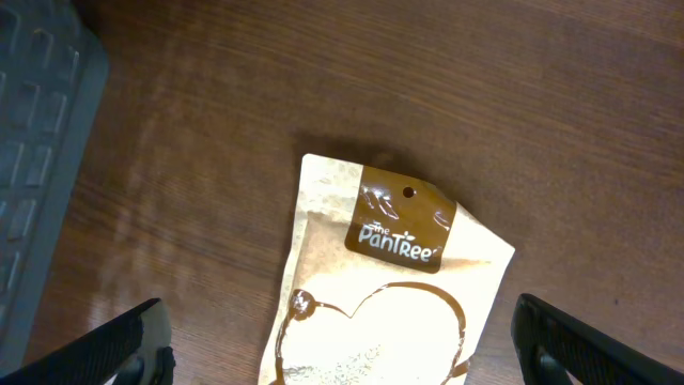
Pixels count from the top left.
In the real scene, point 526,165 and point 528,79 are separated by 6.9 centimetres, point to point.
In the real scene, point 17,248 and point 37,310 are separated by 6.5 centimetres, point to point.
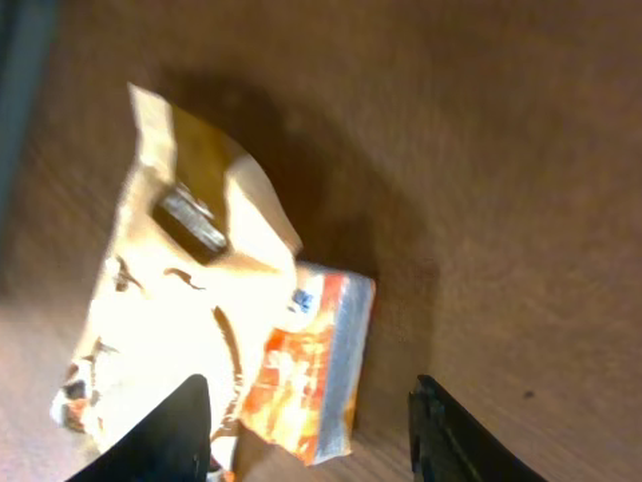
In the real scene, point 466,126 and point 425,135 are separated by 1.6 centimetres, point to point.
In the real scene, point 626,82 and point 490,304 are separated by 8.5 centimetres, point to point.
